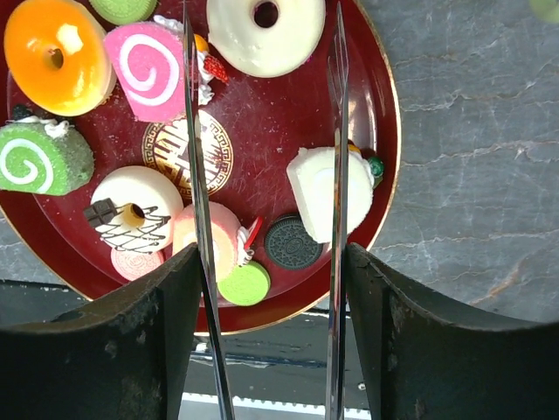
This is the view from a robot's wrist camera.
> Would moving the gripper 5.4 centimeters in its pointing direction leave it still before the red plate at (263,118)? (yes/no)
yes
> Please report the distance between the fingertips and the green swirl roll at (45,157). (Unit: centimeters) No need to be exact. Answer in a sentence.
Distance from the claw tips to the green swirl roll at (45,157) is estimated at 18 centimeters.
